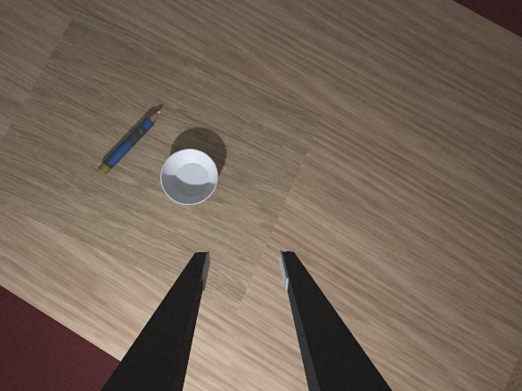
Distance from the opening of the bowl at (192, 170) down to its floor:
2.1 centimetres
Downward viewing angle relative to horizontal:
80°
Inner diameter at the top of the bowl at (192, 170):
8.4 centimetres
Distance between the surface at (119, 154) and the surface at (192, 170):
11.6 centimetres
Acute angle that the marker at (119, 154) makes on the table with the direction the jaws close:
49°
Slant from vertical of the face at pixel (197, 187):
90°
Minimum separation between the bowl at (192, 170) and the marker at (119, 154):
6.6 centimetres
